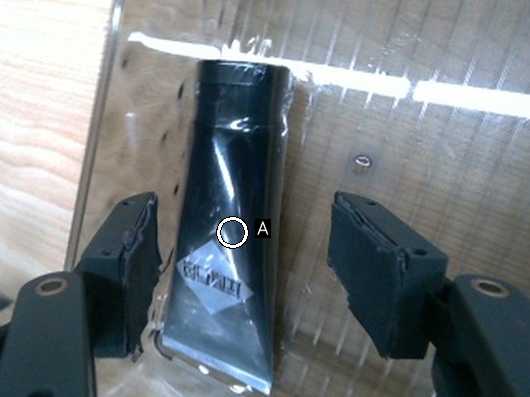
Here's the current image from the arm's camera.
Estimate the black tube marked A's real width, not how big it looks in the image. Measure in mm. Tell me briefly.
About 40 mm, judging by the image.
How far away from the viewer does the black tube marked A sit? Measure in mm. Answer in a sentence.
The depth is 147 mm.
